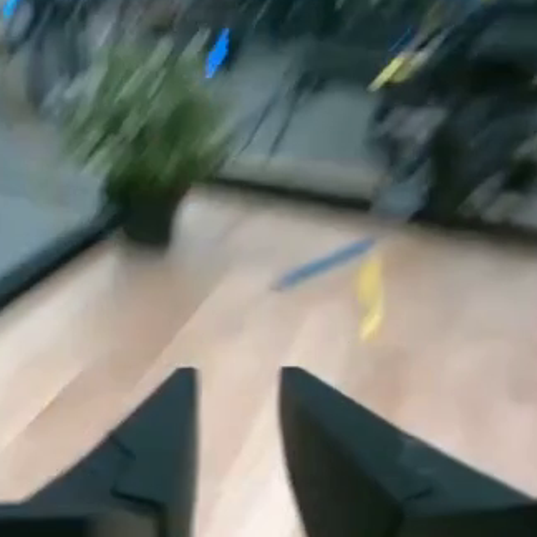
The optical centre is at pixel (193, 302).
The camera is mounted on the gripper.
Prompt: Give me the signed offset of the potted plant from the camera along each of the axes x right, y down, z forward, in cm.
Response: -4.2, -15.2, 48.5

